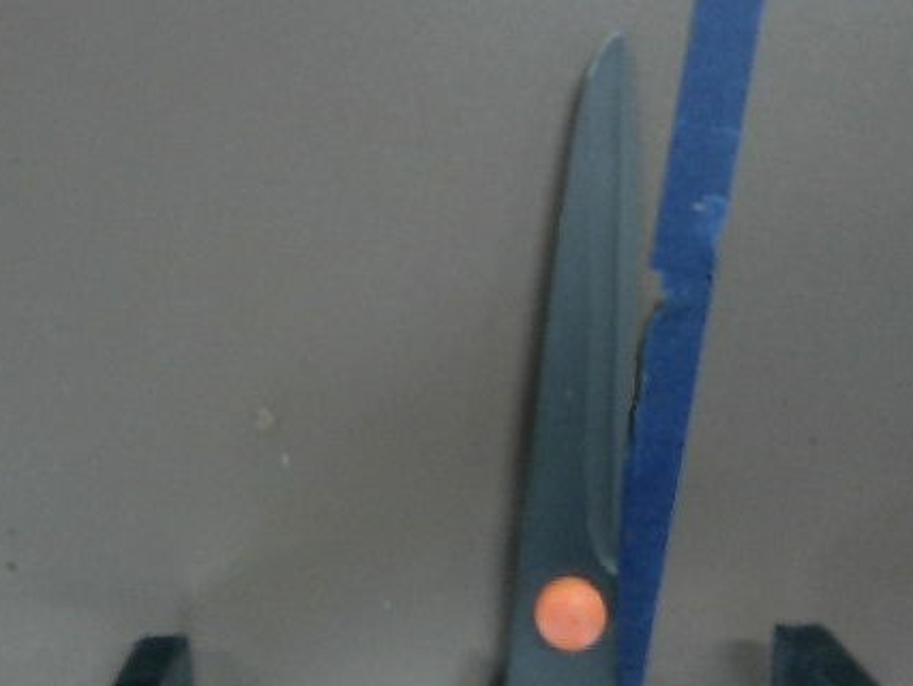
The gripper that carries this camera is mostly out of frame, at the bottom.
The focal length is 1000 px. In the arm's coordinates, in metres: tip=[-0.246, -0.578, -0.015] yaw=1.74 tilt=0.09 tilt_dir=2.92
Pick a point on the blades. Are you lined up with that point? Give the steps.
Blades: pixel (579, 464)
Going straight down, the gripper lands at: (474, 653)
Offset right in the image ≈ 0.014 m
Offset up in the image ≈ 0.034 m
Image right, in the arm's axes = (cos(yaw), sin(yaw)) = (cos(1.74), sin(1.74)) = (-0.168, 0.986)
Image up, in the arm's axes = (-sin(yaw), cos(yaw)) = (-0.986, -0.168)
Move = offset right · image right + offset up · image up = 0.014 · (-0.168, 0.986) + 0.034 · (-0.986, -0.168) = (-0.036, 0.008) m
Goal = tip + move = (-0.246, -0.578) + (-0.036, 0.008) = (-0.282, -0.570) m
Distance to move = √((-0.036)² + 0.008²) = 0.037 m
Lined up (within 0.02 m)? 0.037 ≥ 0.02, so no
